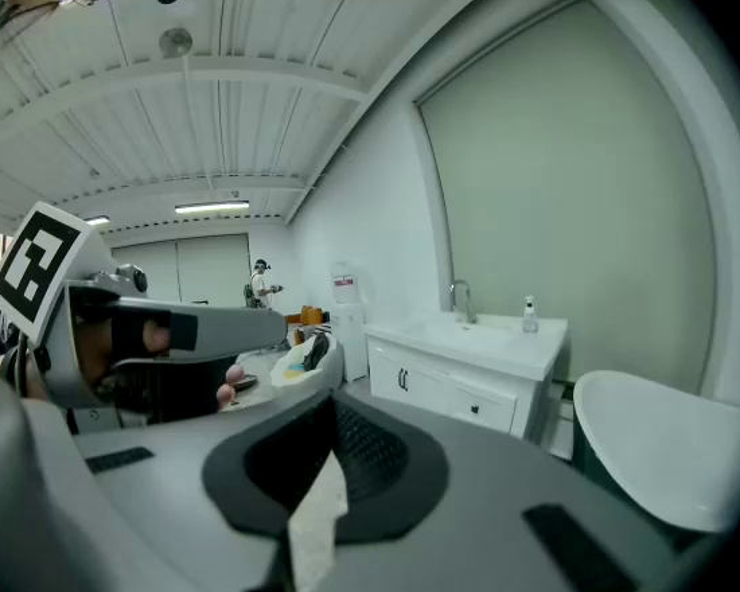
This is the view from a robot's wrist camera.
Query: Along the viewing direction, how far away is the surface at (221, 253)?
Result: About 343.6 cm from the camera.
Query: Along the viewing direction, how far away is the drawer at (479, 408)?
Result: About 72.3 cm from the camera.
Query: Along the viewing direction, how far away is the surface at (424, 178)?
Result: About 132.5 cm from the camera.
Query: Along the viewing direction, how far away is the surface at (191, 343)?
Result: About 7.9 cm from the camera.
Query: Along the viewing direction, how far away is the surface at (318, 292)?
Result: About 319.4 cm from the camera.
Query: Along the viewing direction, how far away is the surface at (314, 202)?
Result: About 297.1 cm from the camera.
